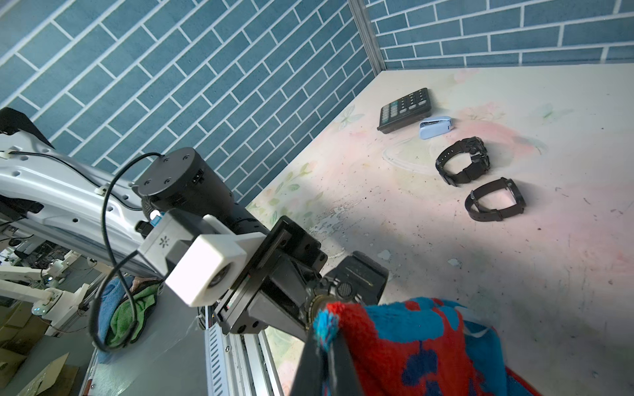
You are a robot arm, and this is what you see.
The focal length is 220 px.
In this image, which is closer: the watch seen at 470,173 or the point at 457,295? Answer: point at 457,295
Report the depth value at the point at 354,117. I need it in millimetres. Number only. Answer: 695
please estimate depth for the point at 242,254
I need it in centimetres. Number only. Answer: 13.2
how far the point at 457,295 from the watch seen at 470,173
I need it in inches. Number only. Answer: 7.1
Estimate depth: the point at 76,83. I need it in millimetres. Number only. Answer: 493
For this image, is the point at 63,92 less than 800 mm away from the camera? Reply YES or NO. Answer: YES
